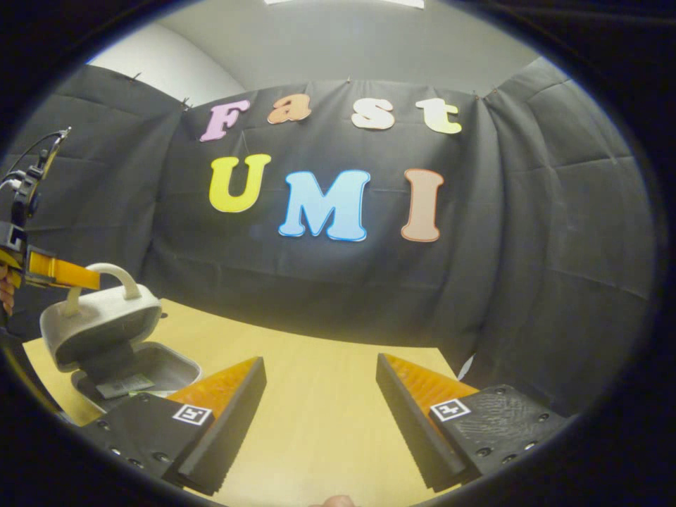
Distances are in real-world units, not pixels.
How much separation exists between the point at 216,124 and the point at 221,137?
144 millimetres

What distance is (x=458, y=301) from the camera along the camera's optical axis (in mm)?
741

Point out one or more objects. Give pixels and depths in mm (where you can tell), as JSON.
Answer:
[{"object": "wooden table", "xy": [305, 366], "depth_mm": 530}, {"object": "small white suitcase", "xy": [104, 320]}]

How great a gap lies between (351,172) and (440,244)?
17.82 inches

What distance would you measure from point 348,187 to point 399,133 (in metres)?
0.359

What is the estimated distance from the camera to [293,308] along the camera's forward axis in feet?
2.751

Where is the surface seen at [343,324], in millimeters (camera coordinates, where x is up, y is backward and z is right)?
(-305, -815, 23)

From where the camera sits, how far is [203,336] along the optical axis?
573 millimetres

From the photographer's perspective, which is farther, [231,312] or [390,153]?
[231,312]

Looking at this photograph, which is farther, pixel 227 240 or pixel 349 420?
pixel 227 240

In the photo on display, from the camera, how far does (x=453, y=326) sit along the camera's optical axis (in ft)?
2.439

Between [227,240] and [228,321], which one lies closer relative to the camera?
[228,321]

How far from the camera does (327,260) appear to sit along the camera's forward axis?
0.820 metres

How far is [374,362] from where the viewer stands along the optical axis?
23.09 inches

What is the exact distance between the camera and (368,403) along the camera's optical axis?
395 mm

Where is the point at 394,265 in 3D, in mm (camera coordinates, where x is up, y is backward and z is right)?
(-49, -787, 204)

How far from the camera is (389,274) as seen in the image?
789mm

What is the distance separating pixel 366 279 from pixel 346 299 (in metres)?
0.112
